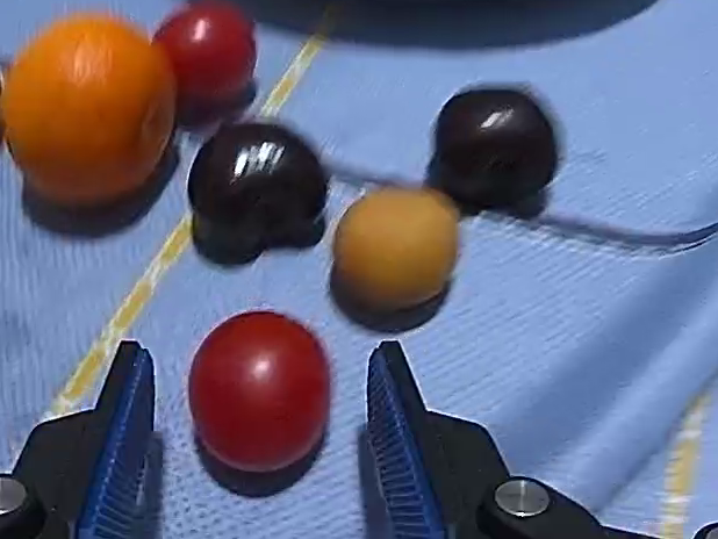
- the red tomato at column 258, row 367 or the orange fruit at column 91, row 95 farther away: orange fruit
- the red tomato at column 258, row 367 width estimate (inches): 0.9
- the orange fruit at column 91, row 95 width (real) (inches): 1.7
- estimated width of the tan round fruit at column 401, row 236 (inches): 1.1
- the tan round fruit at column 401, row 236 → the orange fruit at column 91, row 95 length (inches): 3.0
